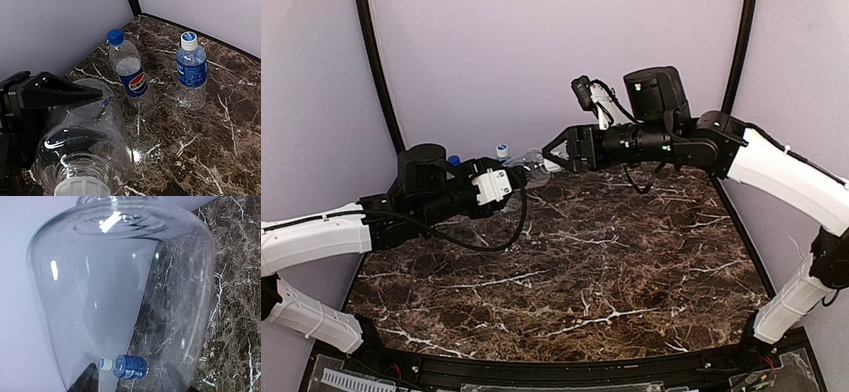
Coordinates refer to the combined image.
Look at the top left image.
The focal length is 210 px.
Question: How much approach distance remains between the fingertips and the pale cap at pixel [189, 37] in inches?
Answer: 11.2 inches

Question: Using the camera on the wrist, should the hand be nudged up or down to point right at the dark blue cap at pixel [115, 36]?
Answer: up

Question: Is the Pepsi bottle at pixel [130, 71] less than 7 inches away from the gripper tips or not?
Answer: no

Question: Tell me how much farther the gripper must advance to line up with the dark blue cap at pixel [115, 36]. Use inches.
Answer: 12.5 inches

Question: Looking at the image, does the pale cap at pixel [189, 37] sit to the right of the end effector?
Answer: yes

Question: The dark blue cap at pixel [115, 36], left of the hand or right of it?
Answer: right

